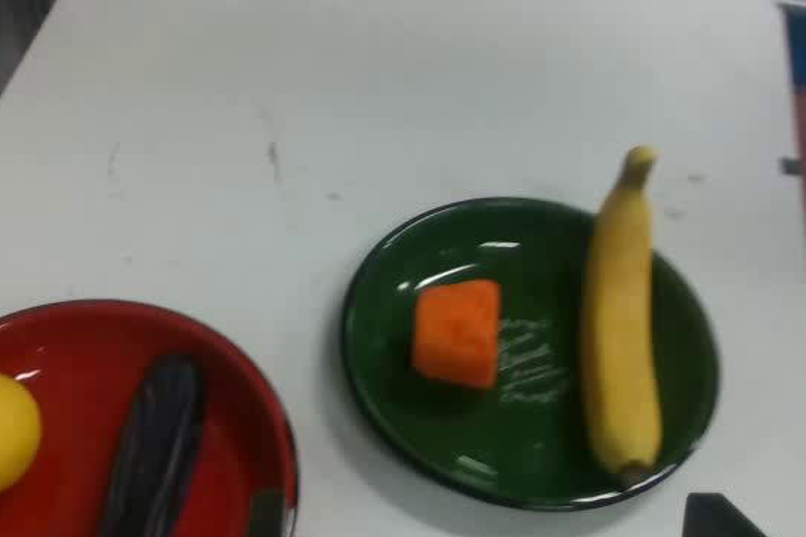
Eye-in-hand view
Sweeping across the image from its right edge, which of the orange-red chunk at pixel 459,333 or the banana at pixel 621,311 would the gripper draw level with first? the banana
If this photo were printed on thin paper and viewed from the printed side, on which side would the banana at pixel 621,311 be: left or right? right
